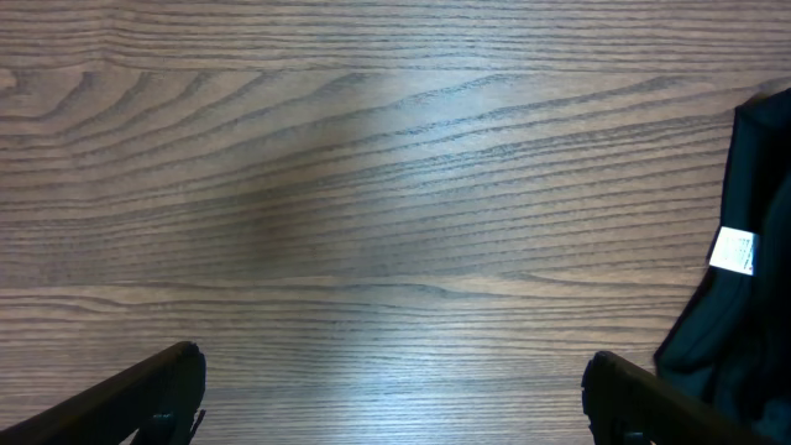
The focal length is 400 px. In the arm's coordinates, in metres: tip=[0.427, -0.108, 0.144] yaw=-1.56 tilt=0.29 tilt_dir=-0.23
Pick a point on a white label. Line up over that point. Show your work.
White label: at (737, 241)
Where the gripper would land: (378, 236)
Gap right in the picture ≈ 0.232 m
Gap up in the picture ≈ -0.005 m
Picture right, in the arm's axes = (cos(yaw), sin(yaw)) = (cos(-1.56), sin(-1.56)) = (0.011, -1.000)
Picture up, in the arm's axes = (-sin(yaw), cos(yaw)) = (1.000, 0.011)
Move = gap right · picture right + gap up · picture up = 0.232 · (0.011, -1.000) + (-0.005) · (1.000, 0.011) = (-0.002, -0.232) m
New position = tip + move = (0.427, -0.108) + (-0.002, -0.232) = (0.425, -0.340) m
Distance to move = √((-0.002)² + (-0.232)²) = 0.232 m
Lined up before the move (within 0.02 m)? 0.232 ≥ 0.02, so no
